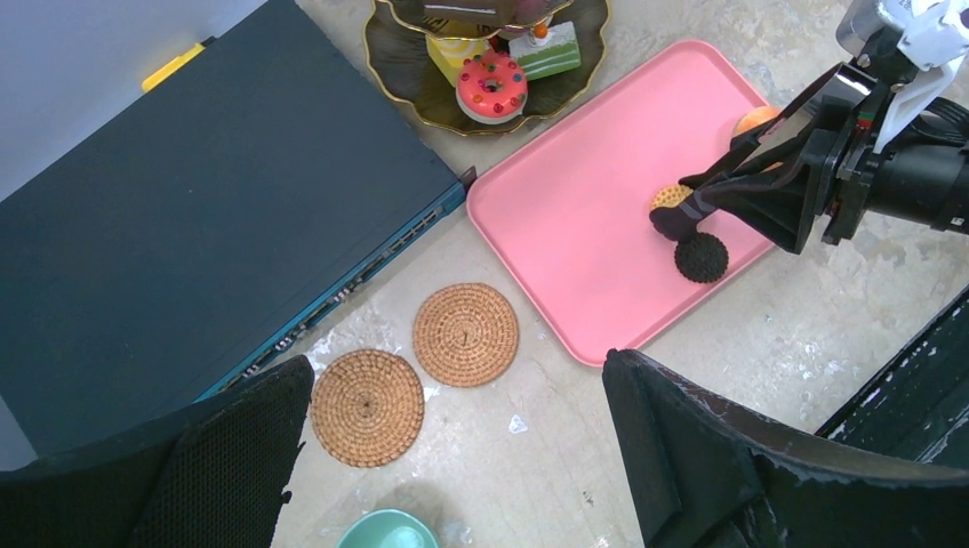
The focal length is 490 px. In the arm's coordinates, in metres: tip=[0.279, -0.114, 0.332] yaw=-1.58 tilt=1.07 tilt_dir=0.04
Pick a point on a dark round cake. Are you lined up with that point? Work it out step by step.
Dark round cake: at (701, 258)
Where the gripper would land, going straight down: (507, 384)
Error right in the image: about 0.183 m
Error up in the image: about 0.117 m
Image right, in the arm's axes = (cos(yaw), sin(yaw)) = (cos(-1.58), sin(-1.58)) = (-0.009, -1.000)
Image up, in the arm's axes = (-sin(yaw), cos(yaw)) = (1.000, -0.009)
Move = error right * image right + error up * image up = 0.183 * (-0.009, -1.000) + 0.117 * (1.000, -0.009) = (0.115, -0.184) m
Target = tip + move = (0.279, -0.114) + (0.115, -0.184) = (0.394, -0.298) m
Length of the move = sqrt(0.115^2 + (-0.184)^2) = 0.217 m
Lined up (within 0.02 m)? 0.217 >= 0.02, so no
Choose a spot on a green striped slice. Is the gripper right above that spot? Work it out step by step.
Green striped slice: at (546, 57)
Where the gripper would land, going straight down: (507, 384)
Error right in the image: about 0.040 m
Error up in the image: about 0.306 m
Image right, in the arm's axes = (cos(yaw), sin(yaw)) = (cos(-1.58), sin(-1.58)) = (-0.009, -1.000)
Image up, in the arm's axes = (-sin(yaw), cos(yaw)) = (1.000, -0.009)
Move = error right * image right + error up * image up = 0.040 * (-0.009, -1.000) + 0.306 * (1.000, -0.009) = (0.306, -0.043) m
Target = tip + move = (0.279, -0.114) + (0.306, -0.043) = (0.585, -0.157) m
Length of the move = sqrt(0.306^2 + (-0.043)^2) = 0.309 m
Lined up (within 0.02 m)? 0.309 >= 0.02, so no
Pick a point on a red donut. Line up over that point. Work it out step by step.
Red donut: at (493, 85)
Where the gripper would land, going straight down: (507, 384)
Error right in the image: about -0.011 m
Error up in the image: about 0.272 m
Image right, in the arm's axes = (cos(yaw), sin(yaw)) = (cos(-1.58), sin(-1.58)) = (-0.009, -1.000)
Image up, in the arm's axes = (-sin(yaw), cos(yaw)) = (1.000, -0.009)
Move = error right * image right + error up * image up = -0.011 * (-0.009, -1.000) + 0.272 * (1.000, -0.009) = (0.272, 0.009) m
Target = tip + move = (0.279, -0.114) + (0.272, 0.009) = (0.551, -0.105) m
Length of the move = sqrt(0.272^2 + 0.009^2) = 0.272 m
Lined up to begin with (within 0.02 m)? 0.272 >= 0.02, so no
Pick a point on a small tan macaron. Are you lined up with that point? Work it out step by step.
Small tan macaron: at (670, 196)
Where the gripper would land, going straight down: (507, 384)
Error right in the image: about 0.156 m
Error up in the image: about 0.174 m
Image right, in the arm's axes = (cos(yaw), sin(yaw)) = (cos(-1.58), sin(-1.58)) = (-0.009, -1.000)
Image up, in the arm's axes = (-sin(yaw), cos(yaw)) = (1.000, -0.009)
Move = error right * image right + error up * image up = 0.156 * (-0.009, -1.000) + 0.174 * (1.000, -0.009) = (0.173, -0.158) m
Target = tip + move = (0.279, -0.114) + (0.173, -0.158) = (0.452, -0.272) m
Length of the move = sqrt(0.173^2 + (-0.158)^2) = 0.234 m
Lined up (within 0.02 m)? 0.234 >= 0.02, so no
